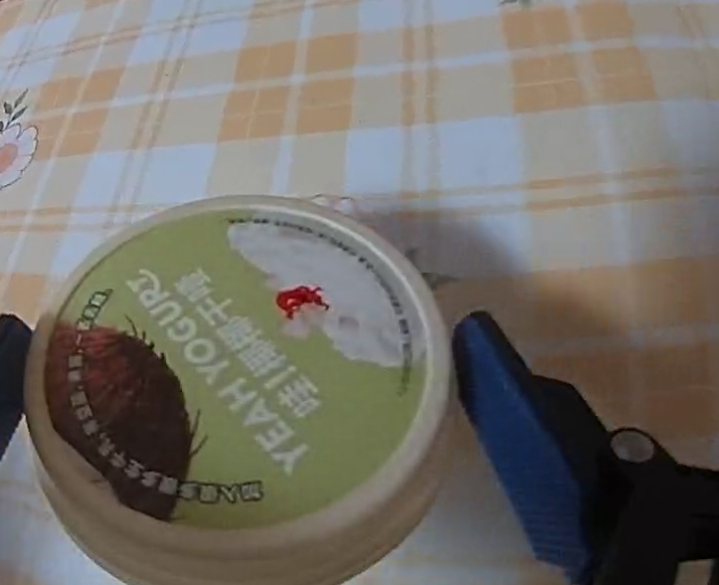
Estimate the camera's range to the surface at (159, 337).
109 mm.
Estimate the camera's range to the surface at (680, 213).
161 mm.
Estimate the camera's range to the surface at (458, 546).
140 mm.
Estimate the camera's range to the surface at (489, 431).
105 mm.
Estimate the camera's range to the surface at (196, 402).
102 mm.
Estimate the camera's range to the surface at (198, 49).
236 mm.
Could you tell me how far apart the surface at (198, 49) and the surface at (489, 431) really are?
203 mm.
Please determine how far apart the surface at (680, 213) and the surface at (159, 337) are.
143 mm.
